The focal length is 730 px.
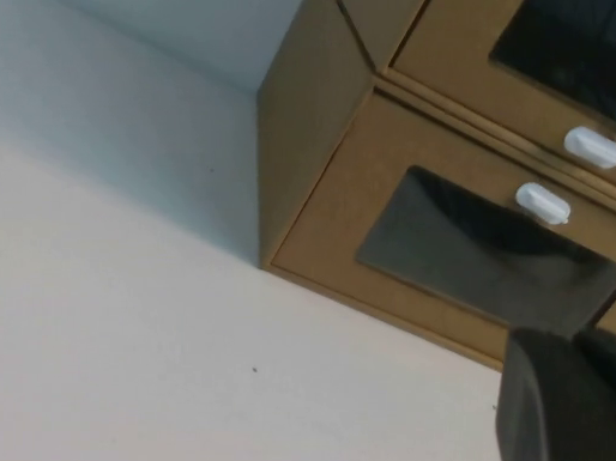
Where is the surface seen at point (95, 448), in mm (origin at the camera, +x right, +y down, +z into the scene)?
(-87, 89, 299)

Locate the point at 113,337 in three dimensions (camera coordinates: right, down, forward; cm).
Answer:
(-9.6, 5.3, 36.0)

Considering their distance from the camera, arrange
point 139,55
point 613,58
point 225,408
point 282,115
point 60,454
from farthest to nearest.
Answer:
point 139,55
point 282,115
point 613,58
point 225,408
point 60,454

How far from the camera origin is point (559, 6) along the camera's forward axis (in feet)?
1.34

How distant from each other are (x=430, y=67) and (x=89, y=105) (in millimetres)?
281

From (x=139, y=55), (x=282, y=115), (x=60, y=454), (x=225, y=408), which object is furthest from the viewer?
(x=139, y=55)

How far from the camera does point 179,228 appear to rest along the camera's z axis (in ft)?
1.57

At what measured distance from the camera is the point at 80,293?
0.38m

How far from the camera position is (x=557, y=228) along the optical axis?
477 millimetres

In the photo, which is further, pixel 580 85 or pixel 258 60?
pixel 258 60

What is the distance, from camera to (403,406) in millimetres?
430

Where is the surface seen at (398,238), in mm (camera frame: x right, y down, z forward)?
(59, 5, 476)

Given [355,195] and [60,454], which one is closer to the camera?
[60,454]

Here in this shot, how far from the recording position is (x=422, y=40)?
1.359ft

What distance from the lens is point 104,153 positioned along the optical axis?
51.5 cm

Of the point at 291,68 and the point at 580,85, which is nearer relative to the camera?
the point at 580,85

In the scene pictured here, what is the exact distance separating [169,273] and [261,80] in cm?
37.3

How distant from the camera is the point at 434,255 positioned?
1.583ft

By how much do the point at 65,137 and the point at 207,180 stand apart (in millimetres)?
108

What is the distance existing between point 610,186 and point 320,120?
0.19 meters

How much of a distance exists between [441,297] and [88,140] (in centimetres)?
27.2

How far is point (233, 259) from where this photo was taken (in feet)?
1.56

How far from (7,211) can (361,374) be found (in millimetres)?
223
